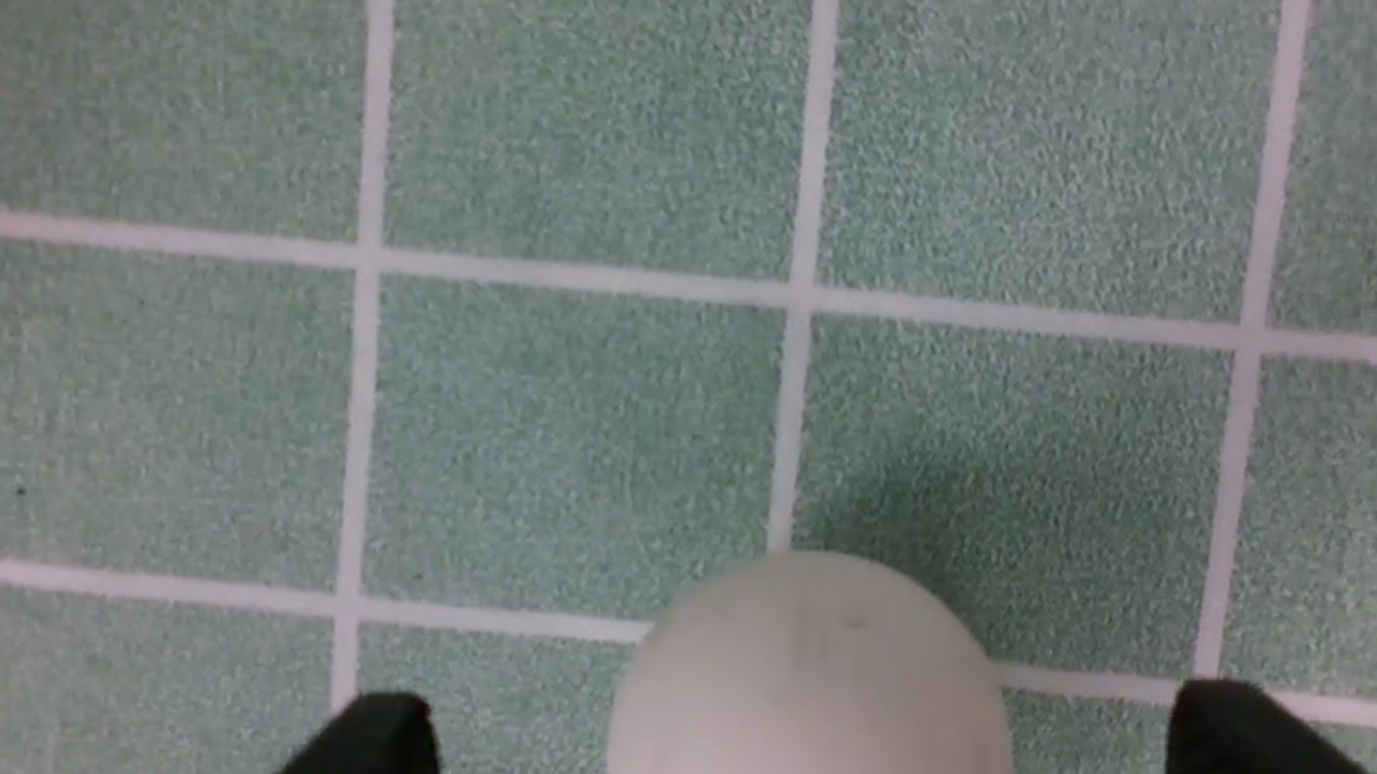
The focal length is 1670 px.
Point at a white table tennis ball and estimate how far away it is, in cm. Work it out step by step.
Position in the image: (804, 756)
Opposite edges: (607, 762), (1011, 762)
Apparent span = 1011 - 607 = 404 px
Real span ~ 3.8 cm
Depth = focal length * real span / apparent span = 1670 * 3.8 / 404 = 15.7 cm
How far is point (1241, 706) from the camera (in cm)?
10.9
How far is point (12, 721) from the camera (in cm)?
19.9
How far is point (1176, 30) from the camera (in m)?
0.180
